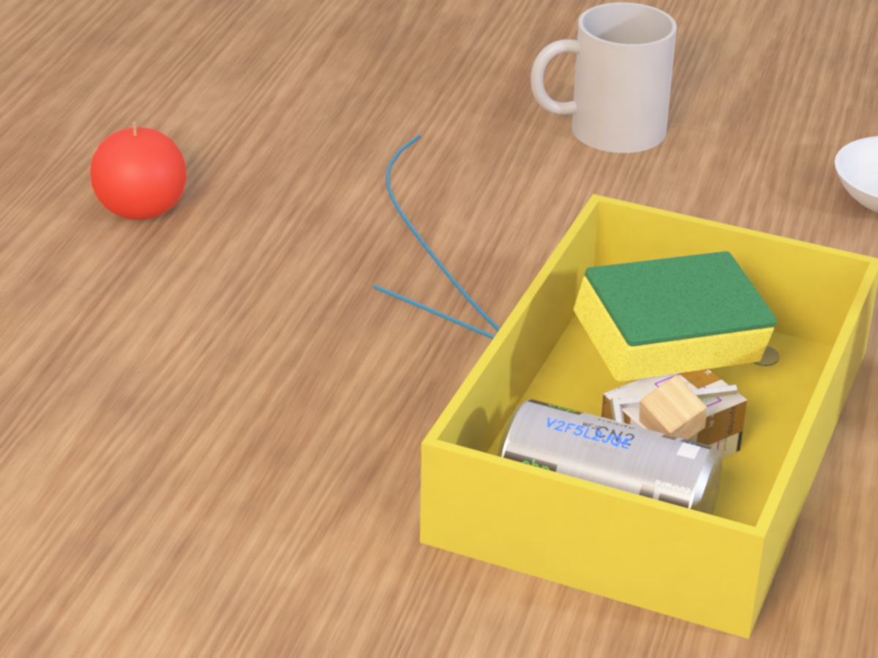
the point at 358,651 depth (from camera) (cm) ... 106
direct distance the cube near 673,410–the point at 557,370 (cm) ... 15
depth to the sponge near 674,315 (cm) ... 119
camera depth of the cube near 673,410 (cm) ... 113
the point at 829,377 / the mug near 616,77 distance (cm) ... 41
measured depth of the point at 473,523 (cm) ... 111
